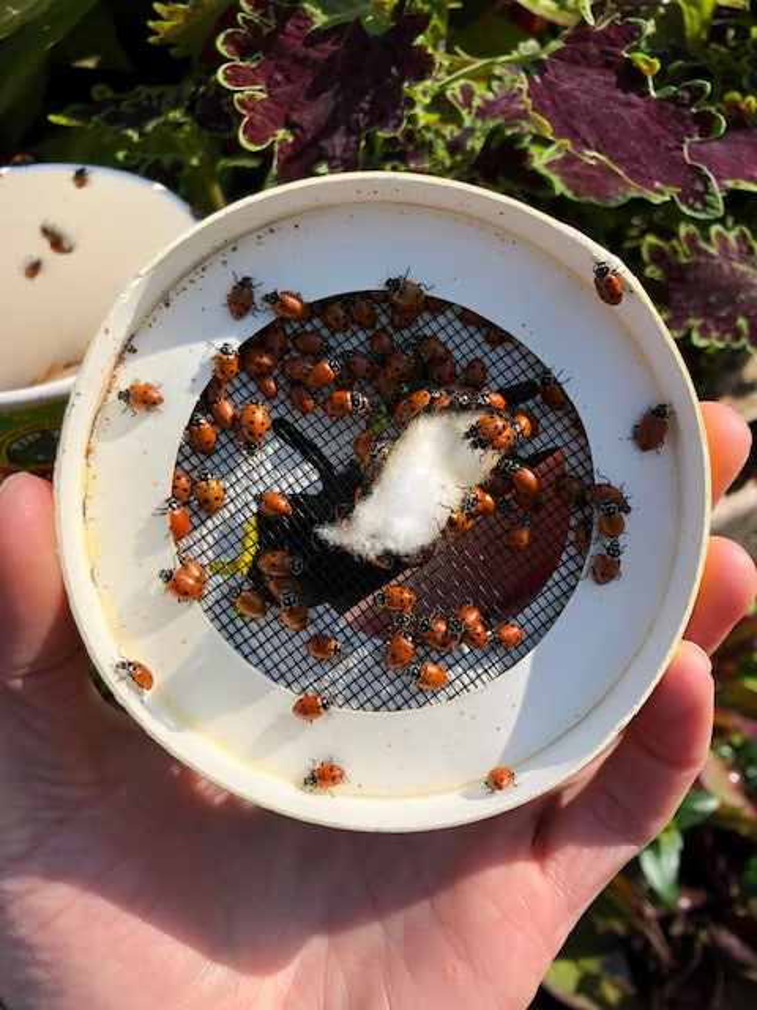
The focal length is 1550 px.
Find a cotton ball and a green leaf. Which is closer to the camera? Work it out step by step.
Cotton ball: at (415, 488), depth ≈ 24.0 cm
Green leaf: at (663, 865), depth ≈ 34.4 cm
Depths: 24.0 < 34.4
Closer: cotton ball
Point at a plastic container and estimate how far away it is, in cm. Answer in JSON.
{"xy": [377, 704], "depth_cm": 24.0}
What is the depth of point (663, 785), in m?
0.277
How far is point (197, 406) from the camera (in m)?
0.241
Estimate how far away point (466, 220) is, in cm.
24.1
